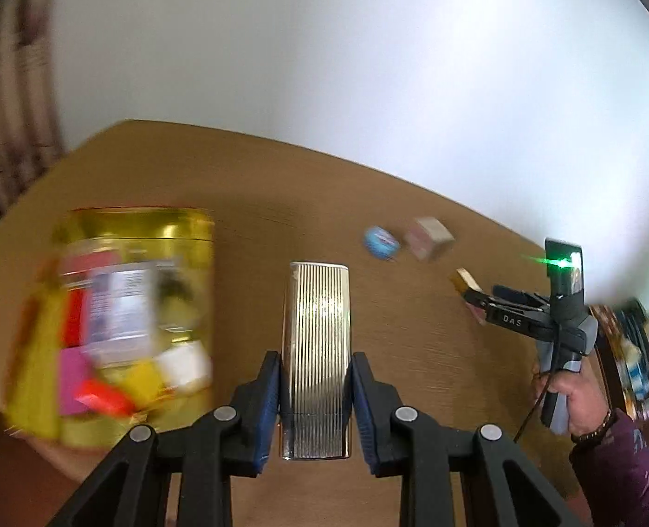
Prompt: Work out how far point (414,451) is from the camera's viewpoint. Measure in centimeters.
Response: Approximately 5.9 cm

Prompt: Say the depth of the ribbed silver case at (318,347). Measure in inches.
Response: Approximately 4.3 in

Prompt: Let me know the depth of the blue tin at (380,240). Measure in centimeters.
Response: Approximately 35.8 cm

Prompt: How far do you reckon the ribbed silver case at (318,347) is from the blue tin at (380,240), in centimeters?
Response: Approximately 26.8 cm

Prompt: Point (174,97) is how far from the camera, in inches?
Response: Approximately 17.8 in

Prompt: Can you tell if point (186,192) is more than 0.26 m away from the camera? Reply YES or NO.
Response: YES

